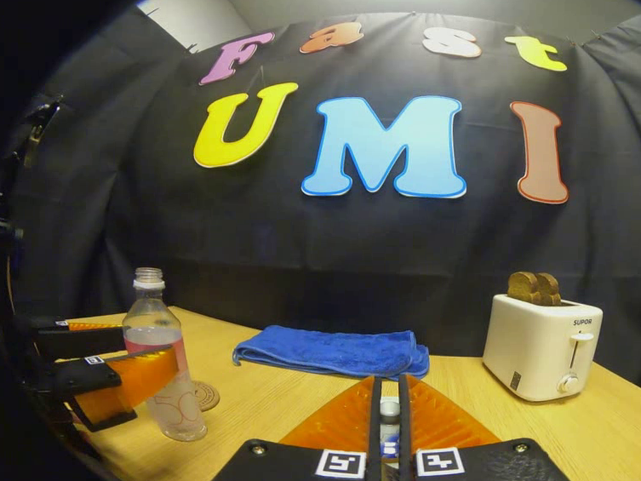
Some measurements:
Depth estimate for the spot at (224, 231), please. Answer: Around 66.9 cm.
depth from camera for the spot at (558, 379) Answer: 21.3 cm, roughly.
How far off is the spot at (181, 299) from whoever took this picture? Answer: The camera is 71.1 cm from the spot at (181, 299).
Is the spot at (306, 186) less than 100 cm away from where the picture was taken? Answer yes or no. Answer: yes
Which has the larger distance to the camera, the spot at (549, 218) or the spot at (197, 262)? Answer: It's the spot at (197, 262).
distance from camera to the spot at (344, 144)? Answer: Maybe 59.0 cm.
